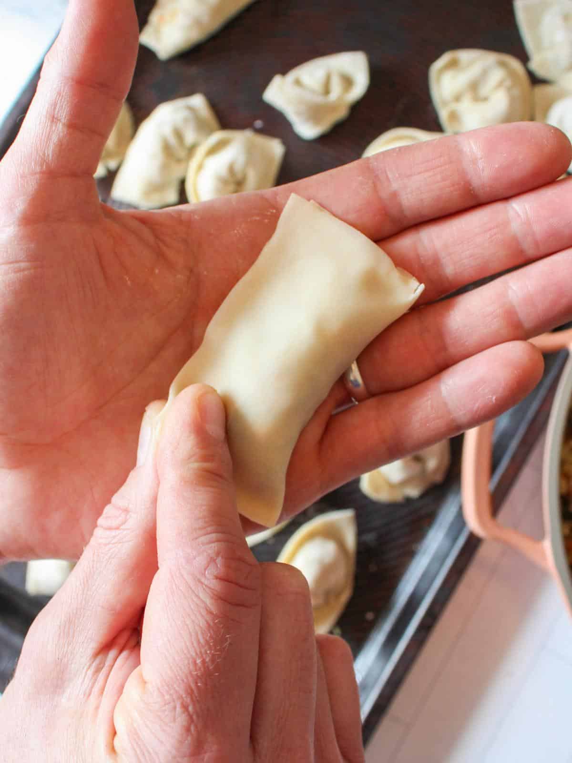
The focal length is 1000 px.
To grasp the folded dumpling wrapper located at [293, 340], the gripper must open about four centimetres.
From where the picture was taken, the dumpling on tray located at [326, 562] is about thirty-three centimetres away.
